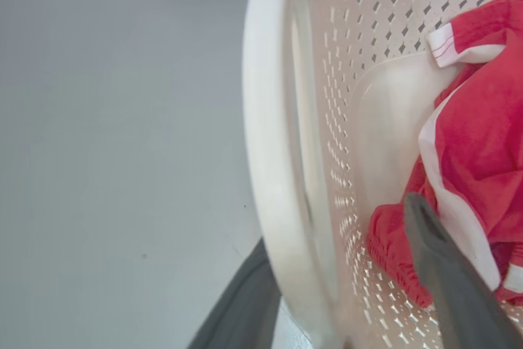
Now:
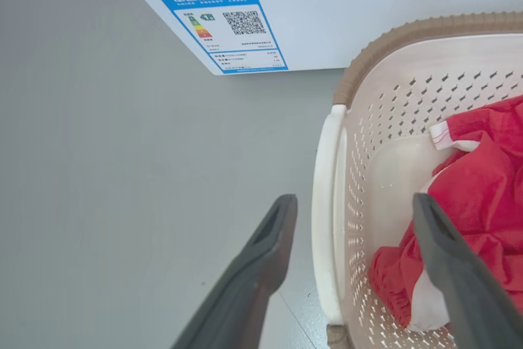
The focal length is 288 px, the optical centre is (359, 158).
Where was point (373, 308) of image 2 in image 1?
[379, 286]
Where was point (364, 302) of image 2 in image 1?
[367, 281]
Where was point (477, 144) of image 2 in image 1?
[501, 48]
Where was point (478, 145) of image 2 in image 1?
[502, 50]
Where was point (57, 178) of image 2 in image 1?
out of view
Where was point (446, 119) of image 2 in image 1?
[450, 21]
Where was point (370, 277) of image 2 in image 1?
[369, 246]
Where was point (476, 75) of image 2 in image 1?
out of view
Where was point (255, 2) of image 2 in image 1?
out of view
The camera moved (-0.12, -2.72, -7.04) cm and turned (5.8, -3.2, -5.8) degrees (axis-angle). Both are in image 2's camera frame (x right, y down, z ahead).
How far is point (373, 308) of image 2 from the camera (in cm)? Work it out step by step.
Match in image 1: (379, 286)
Lens distortion: small
With the camera's turn undone = (379, 286) rotated by (-5.8, 3.2, 5.8) degrees = (381, 326)
Disparity in y = 326 - 308 = 18 px
Pixels from centre = 326 - 158 = 168 px
Depth = (focal length · move down - pixels from centre · move ahead) / disparity = (288 · (-2.72) - 168 · (-7.04)) / 18 = (-783.36 - (-1182.72)) / 18 = 399.36 / 18 = 22.2 cm
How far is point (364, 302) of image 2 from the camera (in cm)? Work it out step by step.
Match in image 1: (367, 281)
Lens distortion: small
With the camera's turn undone = (367, 281) rotated by (-5.8, 3.2, 5.8) degrees = (369, 318)
Disparity in y = 318 - 302 = 16 px
Pixels from centre = 318 - 158 = 160 px
Depth = (focal length · move down - pixels from centre · move ahead) / disparity = (288 · (-2.72) - 160 · (-7.04)) / 16 = (-783.36 - (-1126.4)) / 16 = 343.04 / 16 = 21.4 cm
